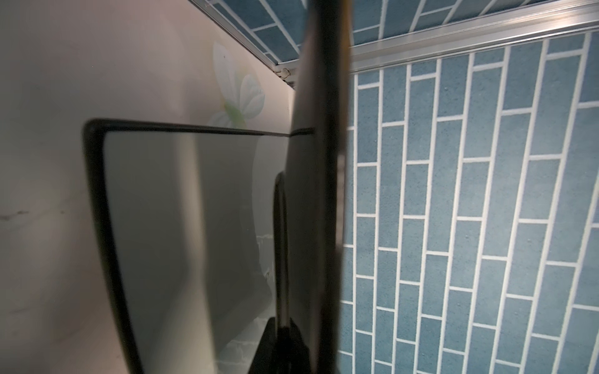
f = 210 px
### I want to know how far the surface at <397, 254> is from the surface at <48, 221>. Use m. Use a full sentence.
In the real scene, the surface at <397, 254> and the surface at <48, 221> are separated by 0.449 m, point to point.

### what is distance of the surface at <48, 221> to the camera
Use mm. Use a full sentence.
Looking through the camera, the surface at <48, 221> is about 77 mm away.

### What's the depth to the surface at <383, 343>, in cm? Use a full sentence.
The estimated depth of the surface at <383, 343> from the camera is 45.0 cm.

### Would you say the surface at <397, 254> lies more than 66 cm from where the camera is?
no

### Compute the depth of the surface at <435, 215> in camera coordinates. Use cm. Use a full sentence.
From where the picture was taken, the surface at <435, 215> is about 36.9 cm away.

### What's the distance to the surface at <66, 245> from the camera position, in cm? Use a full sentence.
In camera coordinates, the surface at <66, 245> has a depth of 8.1 cm.

